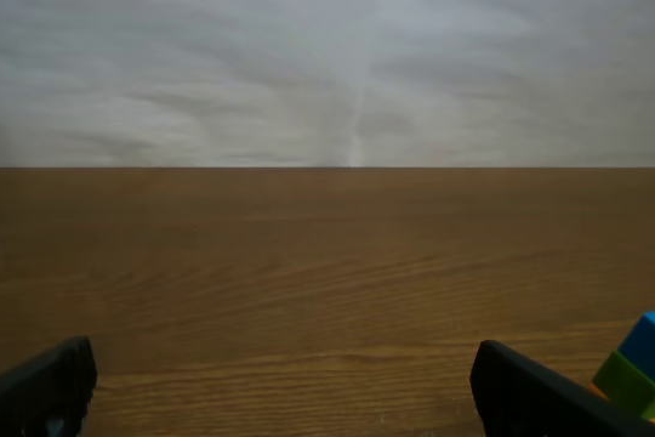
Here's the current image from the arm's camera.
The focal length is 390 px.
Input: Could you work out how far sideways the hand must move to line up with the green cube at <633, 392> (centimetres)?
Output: right: 19.2
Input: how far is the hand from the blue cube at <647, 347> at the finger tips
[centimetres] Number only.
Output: 23.9
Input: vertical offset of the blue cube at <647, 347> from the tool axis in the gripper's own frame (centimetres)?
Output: down: 8.6
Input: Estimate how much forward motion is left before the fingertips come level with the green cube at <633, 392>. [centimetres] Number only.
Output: 9.3
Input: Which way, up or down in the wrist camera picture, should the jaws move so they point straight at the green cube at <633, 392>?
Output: down
